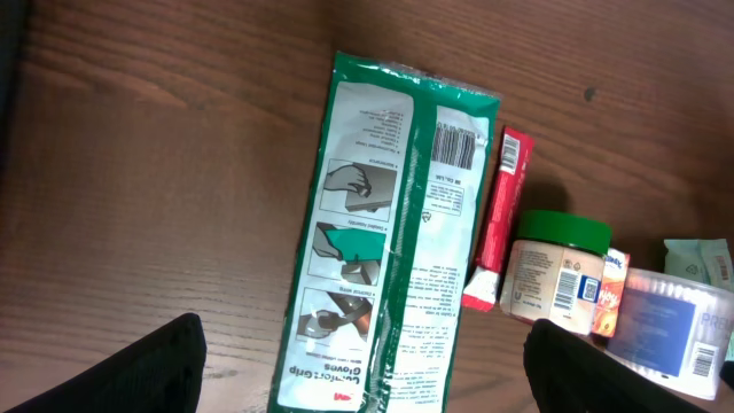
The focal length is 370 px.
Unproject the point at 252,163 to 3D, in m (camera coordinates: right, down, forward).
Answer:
(-0.085, -0.032, 0.270)

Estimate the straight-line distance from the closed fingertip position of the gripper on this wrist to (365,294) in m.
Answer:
0.176

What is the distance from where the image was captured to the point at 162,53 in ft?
0.842

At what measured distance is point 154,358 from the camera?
73mm

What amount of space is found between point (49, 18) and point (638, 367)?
0.492 metres

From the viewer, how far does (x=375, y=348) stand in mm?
270

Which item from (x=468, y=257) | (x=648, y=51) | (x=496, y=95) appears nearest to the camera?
(x=468, y=257)

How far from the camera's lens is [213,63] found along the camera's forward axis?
26.5 centimetres

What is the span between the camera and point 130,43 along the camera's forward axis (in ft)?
0.826

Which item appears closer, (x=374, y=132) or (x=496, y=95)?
(x=374, y=132)

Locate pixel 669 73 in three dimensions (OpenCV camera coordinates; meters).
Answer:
(0.302, -0.134, 0.371)

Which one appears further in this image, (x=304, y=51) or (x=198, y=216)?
(x=304, y=51)

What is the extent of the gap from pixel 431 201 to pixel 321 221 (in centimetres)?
8.7

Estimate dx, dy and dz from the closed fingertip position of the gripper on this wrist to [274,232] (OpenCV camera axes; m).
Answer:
(-0.069, -0.015, 0.178)

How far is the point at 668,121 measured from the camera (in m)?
0.369

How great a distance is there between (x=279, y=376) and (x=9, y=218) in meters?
0.200

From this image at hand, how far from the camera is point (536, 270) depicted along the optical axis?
26.5cm

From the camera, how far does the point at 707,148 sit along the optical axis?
1.252ft

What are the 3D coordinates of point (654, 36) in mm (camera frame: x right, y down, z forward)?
(284, -171, 368)

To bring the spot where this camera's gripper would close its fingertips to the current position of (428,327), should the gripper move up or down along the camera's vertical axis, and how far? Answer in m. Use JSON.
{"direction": "down", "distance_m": 0.058}

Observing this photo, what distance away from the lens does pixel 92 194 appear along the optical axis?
24.4cm

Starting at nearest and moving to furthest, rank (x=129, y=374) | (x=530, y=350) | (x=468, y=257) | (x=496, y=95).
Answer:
(x=129, y=374), (x=530, y=350), (x=468, y=257), (x=496, y=95)

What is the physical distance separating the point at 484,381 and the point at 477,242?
0.387ft

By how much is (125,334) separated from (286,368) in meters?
0.109

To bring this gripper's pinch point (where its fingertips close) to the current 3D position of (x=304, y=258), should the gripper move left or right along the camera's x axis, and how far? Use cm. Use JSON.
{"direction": "left", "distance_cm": 4.5}

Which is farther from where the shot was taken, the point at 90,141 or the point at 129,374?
the point at 90,141

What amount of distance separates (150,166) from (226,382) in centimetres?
16.0
